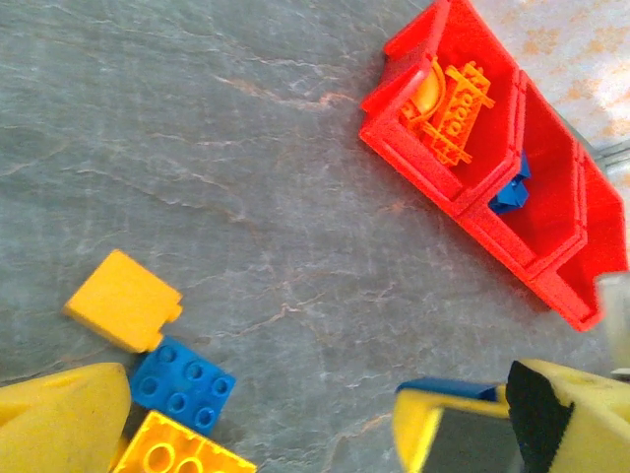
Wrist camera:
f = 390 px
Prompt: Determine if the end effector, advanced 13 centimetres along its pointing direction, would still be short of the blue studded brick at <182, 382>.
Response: No

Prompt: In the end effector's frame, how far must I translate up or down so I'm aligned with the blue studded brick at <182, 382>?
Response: Down: 7.6 centimetres

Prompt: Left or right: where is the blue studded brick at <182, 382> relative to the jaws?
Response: Left

